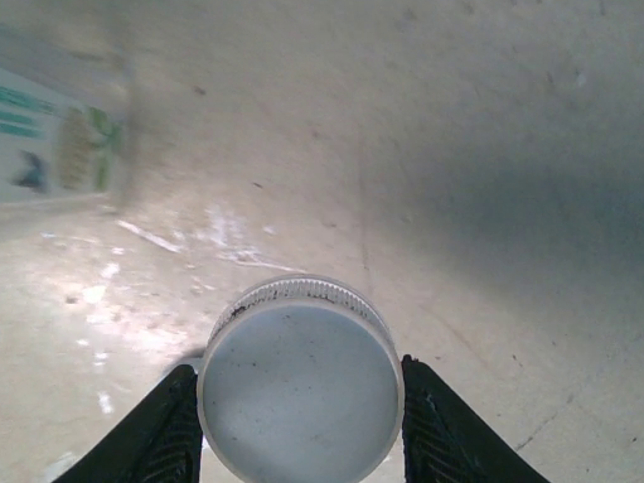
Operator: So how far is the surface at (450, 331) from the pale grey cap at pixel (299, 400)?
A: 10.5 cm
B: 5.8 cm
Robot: A
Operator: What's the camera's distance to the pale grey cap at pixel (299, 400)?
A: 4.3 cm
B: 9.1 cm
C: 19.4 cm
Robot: B
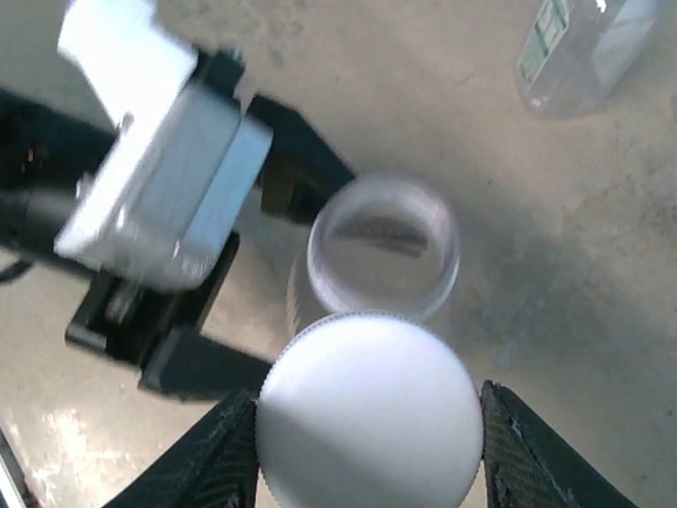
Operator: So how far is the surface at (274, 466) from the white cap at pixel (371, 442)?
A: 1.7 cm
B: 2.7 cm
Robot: A
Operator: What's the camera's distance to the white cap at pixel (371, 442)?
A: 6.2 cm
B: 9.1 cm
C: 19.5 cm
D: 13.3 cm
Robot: B
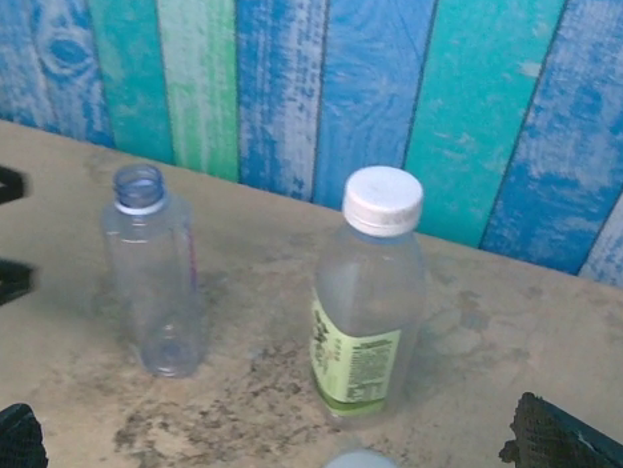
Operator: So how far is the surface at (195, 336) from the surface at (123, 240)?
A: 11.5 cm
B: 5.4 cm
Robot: A
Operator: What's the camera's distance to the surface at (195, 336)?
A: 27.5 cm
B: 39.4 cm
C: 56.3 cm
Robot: B
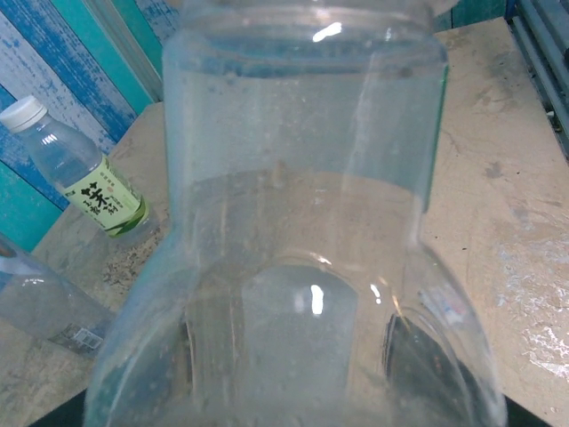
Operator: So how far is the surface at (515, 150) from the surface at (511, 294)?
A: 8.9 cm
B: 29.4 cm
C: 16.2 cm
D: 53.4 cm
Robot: C
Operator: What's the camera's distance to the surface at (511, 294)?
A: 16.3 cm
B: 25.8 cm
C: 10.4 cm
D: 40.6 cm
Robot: B
